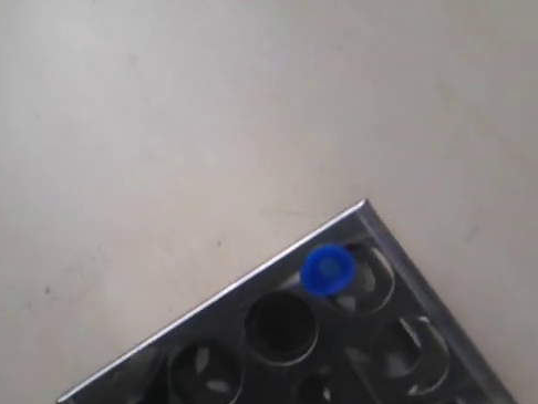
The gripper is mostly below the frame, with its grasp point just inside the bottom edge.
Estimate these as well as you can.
Which direction and how far sideways to align the fingertips with the blue cap?
A. left: 1 inch
B. right: 1 inch
Answer: B
